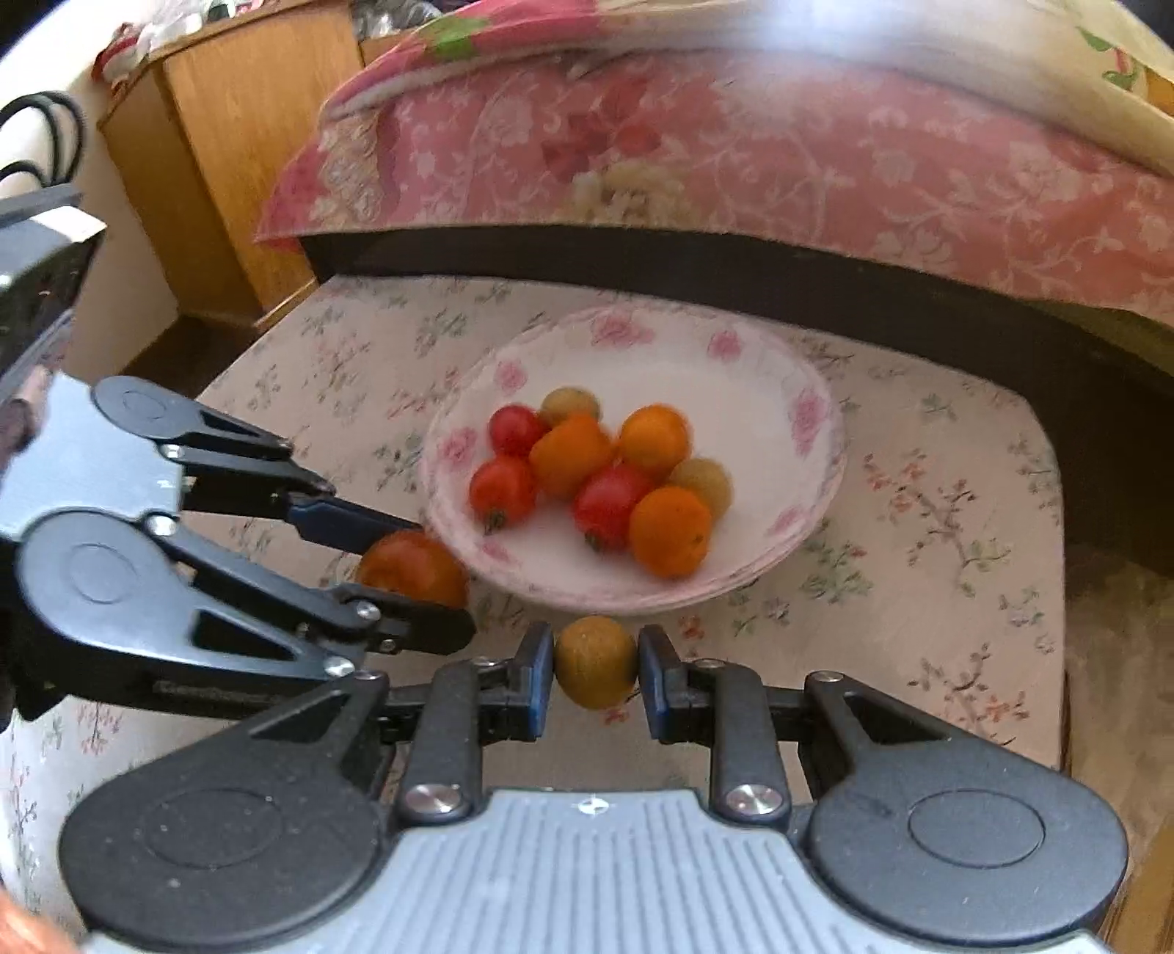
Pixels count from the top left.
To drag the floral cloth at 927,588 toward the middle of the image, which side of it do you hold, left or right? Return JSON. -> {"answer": "left"}
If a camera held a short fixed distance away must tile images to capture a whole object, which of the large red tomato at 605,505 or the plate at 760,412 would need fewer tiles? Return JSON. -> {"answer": "the large red tomato"}
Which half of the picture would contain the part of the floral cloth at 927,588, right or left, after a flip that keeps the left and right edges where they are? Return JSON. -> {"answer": "right"}
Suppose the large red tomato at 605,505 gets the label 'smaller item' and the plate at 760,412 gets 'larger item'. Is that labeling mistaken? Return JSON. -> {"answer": "no"}
